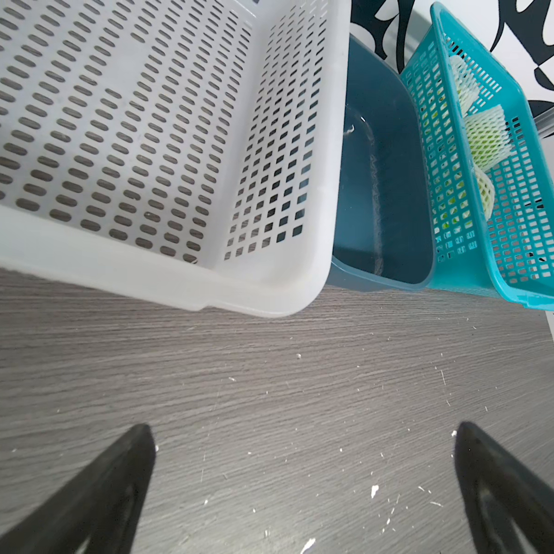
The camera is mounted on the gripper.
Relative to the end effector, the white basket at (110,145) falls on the left.
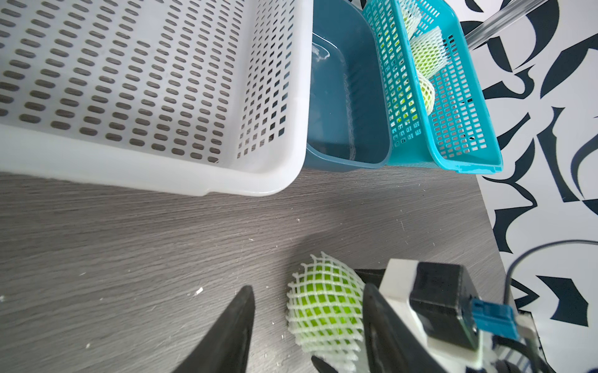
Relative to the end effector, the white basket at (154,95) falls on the left.
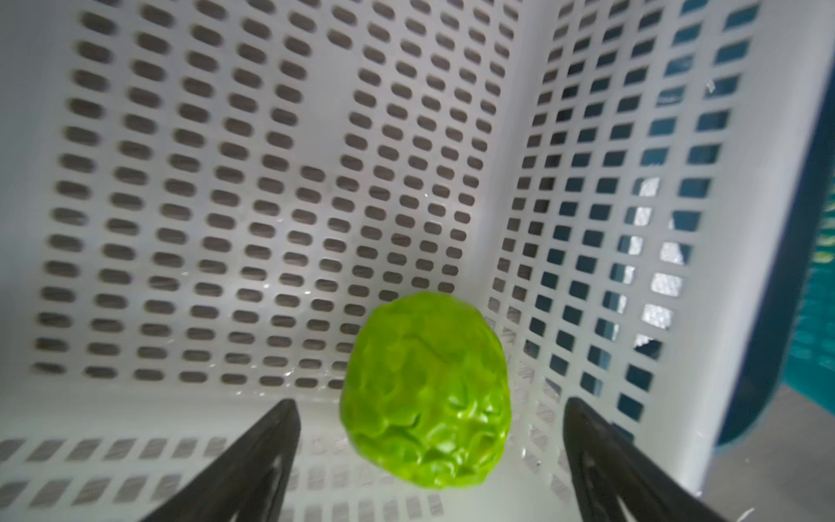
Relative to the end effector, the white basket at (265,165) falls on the left.
